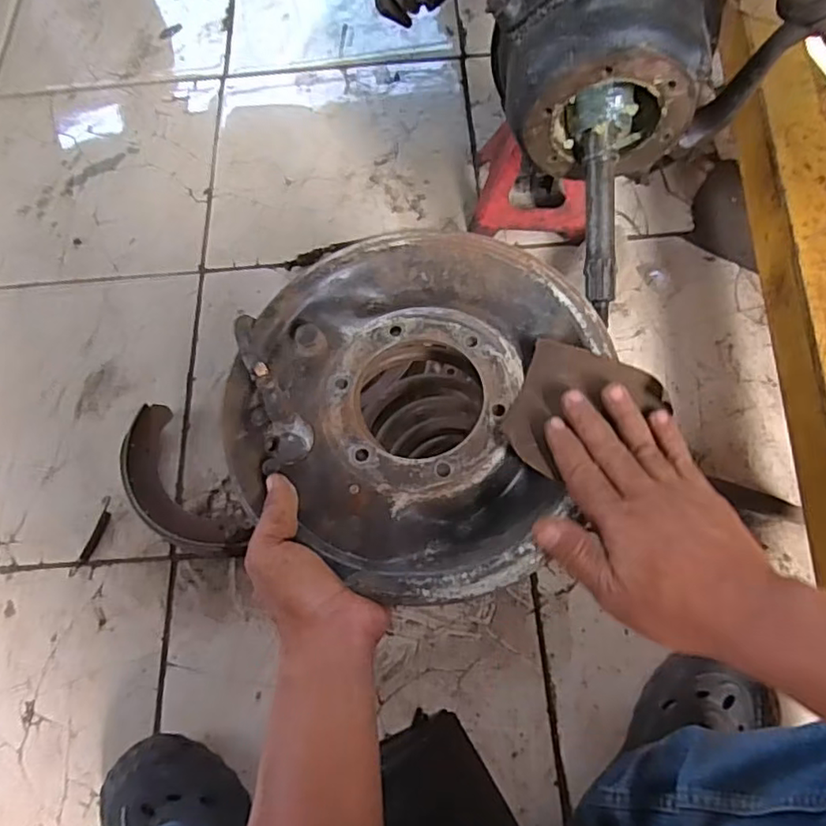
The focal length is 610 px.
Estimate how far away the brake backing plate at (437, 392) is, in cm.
43.2
